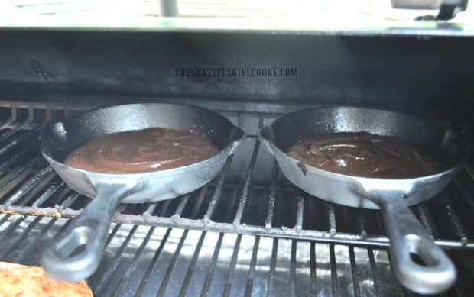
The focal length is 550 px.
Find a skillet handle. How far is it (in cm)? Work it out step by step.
Location: (413, 248)
Opposite edges: (382, 192), (439, 292)
Size in the image = √((439 − 382)² + (292 − 192)²) = 115 px
Actual size ≈ 7.2 cm
Depth = focal length × actual size / size in the image = 550 × 7.2 / 115 = 34.4 cm
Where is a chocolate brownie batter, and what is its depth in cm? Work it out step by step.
Location: (141, 150)
Opposite edges: (66, 158), (214, 146)
Size in the image = √((214 − 66)² + (158 − 146)²) = 148 px
Actual size ≈ 14.2 cm
Depth = focal length × actual size / size in the image = 550 × 14.2 / 148 = 52.8 cm
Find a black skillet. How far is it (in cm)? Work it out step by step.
Location: (124, 185)
Opposite edges: (40, 260), (206, 109)
Size in the image = √((206 − 40)² + (260 − 109)²) = 224 px
Actual size ≈ 18.0 cm
Depth = focal length × actual size / size in the image = 550 × 18.0 / 224 = 44.2 cm
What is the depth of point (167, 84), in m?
0.596
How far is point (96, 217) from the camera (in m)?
0.372
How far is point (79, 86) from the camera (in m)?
0.610
